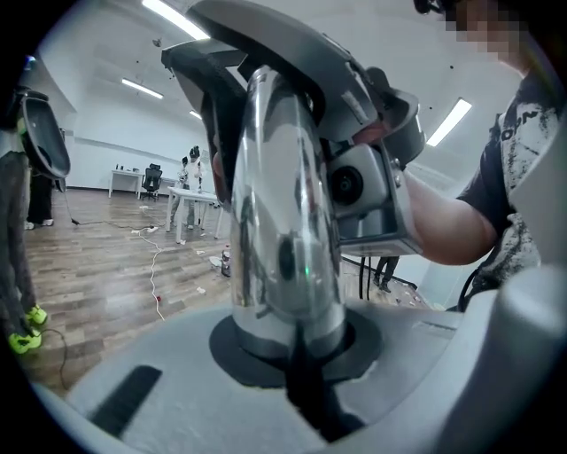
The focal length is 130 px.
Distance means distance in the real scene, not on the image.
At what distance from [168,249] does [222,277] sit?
0.910 m

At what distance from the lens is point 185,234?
204.8cm

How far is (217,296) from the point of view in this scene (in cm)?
111.2

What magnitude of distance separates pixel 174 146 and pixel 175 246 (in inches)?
164.73

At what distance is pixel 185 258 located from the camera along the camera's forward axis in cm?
145.8

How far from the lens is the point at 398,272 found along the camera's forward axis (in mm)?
2700

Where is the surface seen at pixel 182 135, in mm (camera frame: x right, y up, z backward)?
(-3680, 3160, -3444)

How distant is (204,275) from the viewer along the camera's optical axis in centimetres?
132.2

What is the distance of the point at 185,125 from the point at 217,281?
17.737 feet

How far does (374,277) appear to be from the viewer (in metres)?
2.672

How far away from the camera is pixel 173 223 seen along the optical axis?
2.216 m

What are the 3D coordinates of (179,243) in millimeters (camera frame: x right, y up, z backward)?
(-1641, -279, -1712)

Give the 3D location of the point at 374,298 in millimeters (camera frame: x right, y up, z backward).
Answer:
(1455, -1224, -1837)

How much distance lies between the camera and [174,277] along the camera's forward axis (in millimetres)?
1088

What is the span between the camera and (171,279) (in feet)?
3.405
